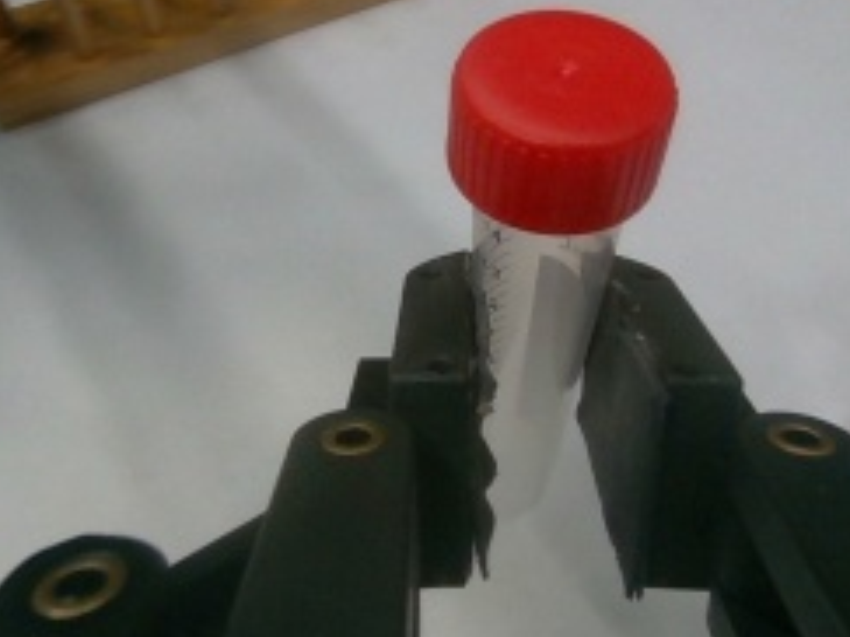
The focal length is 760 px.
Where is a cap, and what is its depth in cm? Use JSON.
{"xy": [564, 78], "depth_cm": 6.0}
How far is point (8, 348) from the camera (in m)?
0.253
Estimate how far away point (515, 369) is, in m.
0.088
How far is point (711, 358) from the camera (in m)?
0.076
